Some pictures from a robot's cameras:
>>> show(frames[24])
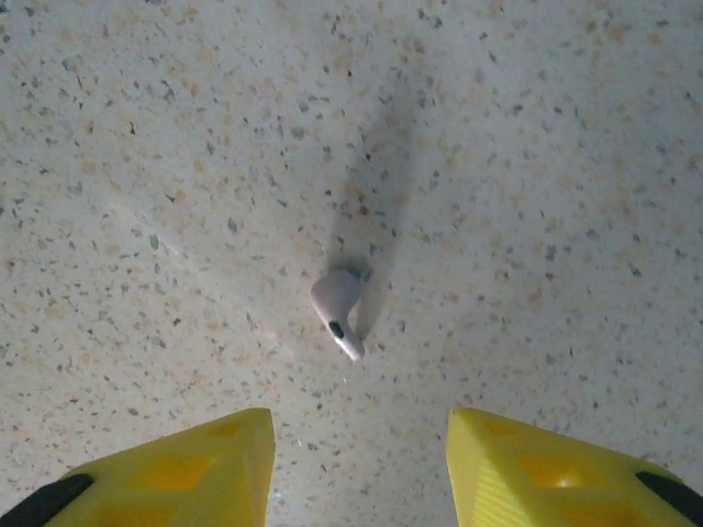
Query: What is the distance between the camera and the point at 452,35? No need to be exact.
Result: 4 inches
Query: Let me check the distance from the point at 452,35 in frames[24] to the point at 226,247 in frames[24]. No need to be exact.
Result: 3 inches
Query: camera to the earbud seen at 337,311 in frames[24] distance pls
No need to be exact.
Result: 5 inches
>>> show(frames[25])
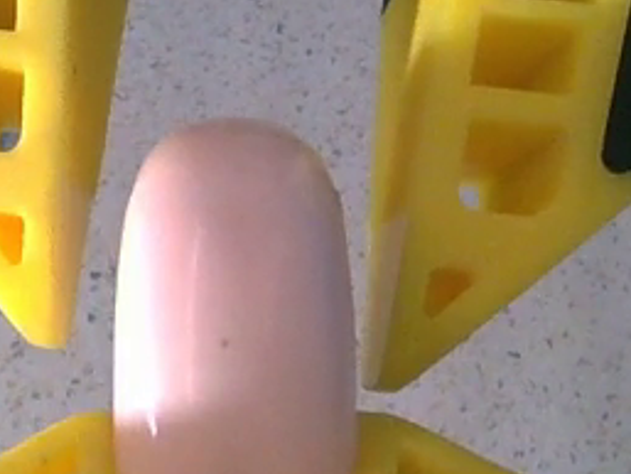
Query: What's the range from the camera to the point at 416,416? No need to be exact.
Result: 14 inches
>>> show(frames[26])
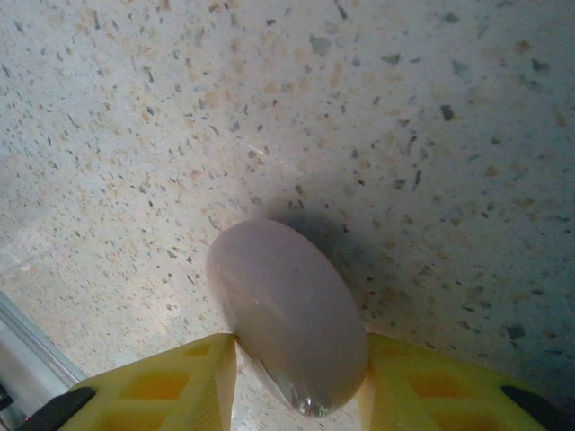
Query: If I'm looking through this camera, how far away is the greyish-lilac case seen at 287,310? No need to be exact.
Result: 3 inches
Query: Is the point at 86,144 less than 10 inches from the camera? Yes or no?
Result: yes
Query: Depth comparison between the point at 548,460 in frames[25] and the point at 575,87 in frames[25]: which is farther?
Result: the point at 548,460 in frames[25]
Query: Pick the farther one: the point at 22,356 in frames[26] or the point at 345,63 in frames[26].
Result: the point at 22,356 in frames[26]
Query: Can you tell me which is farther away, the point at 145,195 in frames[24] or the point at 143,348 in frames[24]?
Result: the point at 143,348 in frames[24]
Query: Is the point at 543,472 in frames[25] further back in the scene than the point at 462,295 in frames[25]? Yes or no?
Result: yes
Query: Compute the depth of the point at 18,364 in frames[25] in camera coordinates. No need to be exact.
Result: 13 inches
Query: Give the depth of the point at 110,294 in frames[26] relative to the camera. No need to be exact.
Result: 7 inches
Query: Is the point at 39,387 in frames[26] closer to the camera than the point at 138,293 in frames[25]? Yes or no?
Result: no
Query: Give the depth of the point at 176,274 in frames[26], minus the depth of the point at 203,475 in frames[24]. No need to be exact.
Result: 3 inches
